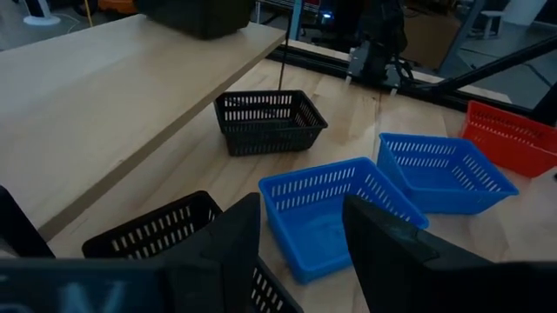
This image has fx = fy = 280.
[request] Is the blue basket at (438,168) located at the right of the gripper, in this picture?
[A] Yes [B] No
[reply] A
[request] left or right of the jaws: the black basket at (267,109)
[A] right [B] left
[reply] B
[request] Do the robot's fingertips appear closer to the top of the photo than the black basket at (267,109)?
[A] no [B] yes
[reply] A
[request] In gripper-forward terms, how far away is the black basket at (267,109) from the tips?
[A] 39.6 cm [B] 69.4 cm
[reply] A
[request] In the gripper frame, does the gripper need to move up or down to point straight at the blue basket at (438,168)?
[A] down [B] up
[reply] A
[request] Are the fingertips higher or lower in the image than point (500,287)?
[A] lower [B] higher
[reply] B
